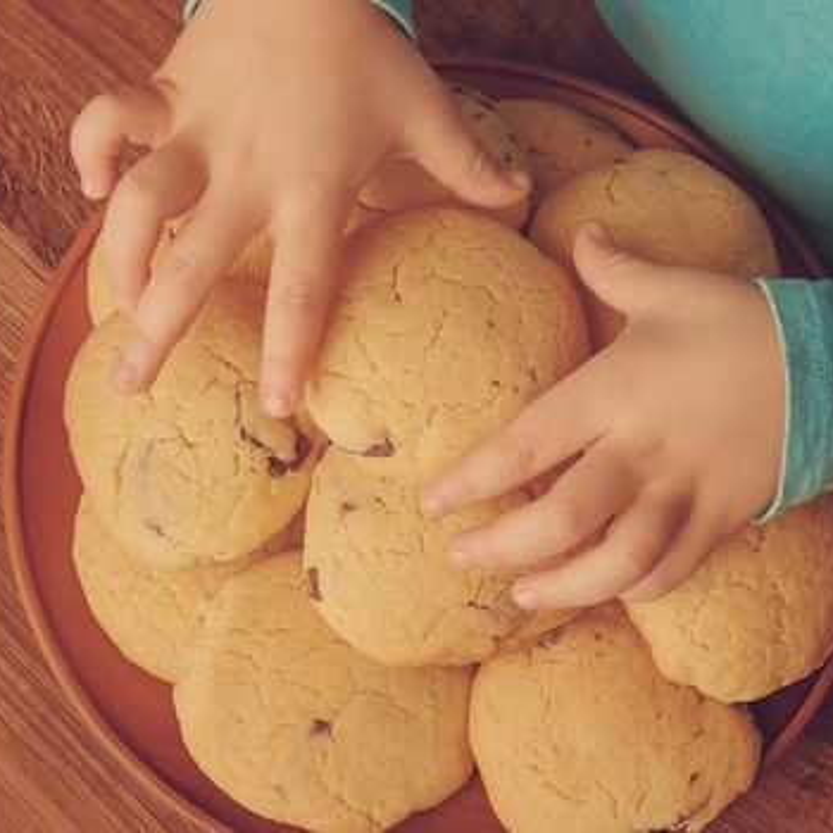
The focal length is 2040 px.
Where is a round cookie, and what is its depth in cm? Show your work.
Location: (439, 336)
Edge pixels: (322, 429), (541, 255)
Apparent size = √((541 - 322)² + (429 - 255)²) = 280 px
Actual size ≈ 6.3 cm
Distance from the camera = focal length × actual size / apparent size = 2040 × 6.3 / 280 = 45.9 cm
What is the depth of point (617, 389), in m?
0.460
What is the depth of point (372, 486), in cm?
46.7
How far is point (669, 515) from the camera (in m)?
0.467
